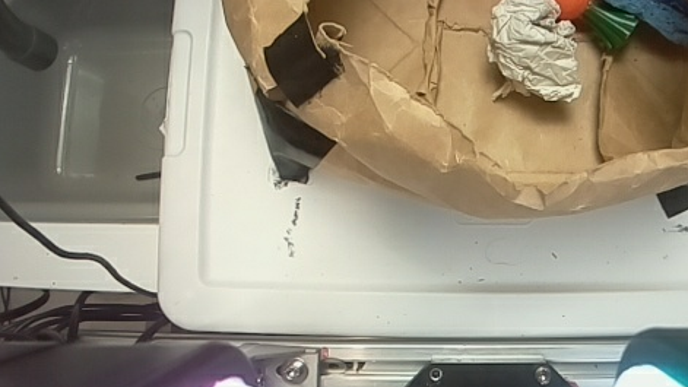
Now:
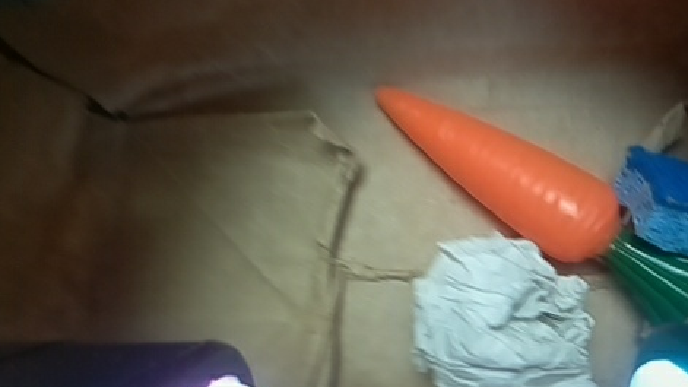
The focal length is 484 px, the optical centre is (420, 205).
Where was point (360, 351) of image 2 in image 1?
[450, 66]
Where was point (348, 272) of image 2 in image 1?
[444, 25]
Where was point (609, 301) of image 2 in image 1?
[586, 48]
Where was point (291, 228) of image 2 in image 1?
[412, 0]
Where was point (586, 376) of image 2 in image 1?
[572, 58]
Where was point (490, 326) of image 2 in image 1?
[530, 21]
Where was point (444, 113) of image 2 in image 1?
out of view
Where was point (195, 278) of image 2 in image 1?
[355, 26]
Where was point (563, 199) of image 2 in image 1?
out of view
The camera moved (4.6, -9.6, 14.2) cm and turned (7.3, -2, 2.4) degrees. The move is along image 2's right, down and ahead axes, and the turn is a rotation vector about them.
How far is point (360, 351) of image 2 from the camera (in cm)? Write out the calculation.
Match in image 1: (450, 66)
Lens distortion: small
With the camera's turn undone = (450, 66) rotated by (-7.3, 2, -2.4) degrees = (462, 129)
Shift in y = 129 - 351 = -222 px
Pixels from centre = 129 - 205 = -76 px
Depth = (focal length × move down - pixels from centre × move ahead) / shift = (484 × (-9.6) - (-76) × 14.2) / (-222) = (-4646.4 - (-1079.2)) / (-222) = -3567.2 / (-222) = 16.1 cm
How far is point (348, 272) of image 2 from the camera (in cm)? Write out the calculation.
Match in image 1: (444, 25)
Lens distortion: small
With the camera's turn undone = (444, 25) rotated by (-7.3, 2, -2.4) degrees = (454, 91)
Shift in y = 91 - 272 = -181 px
Pixels from centre = 91 - 205 = -114 px
Depth = (focal length × move down - pixels from centre × move ahead) / shift = (484 × (-9.6) - (-114) × 14.2) / (-181) = (-4646.4 - (-1618.8)) / (-181) = -3027.6 / (-181) = 16.7 cm
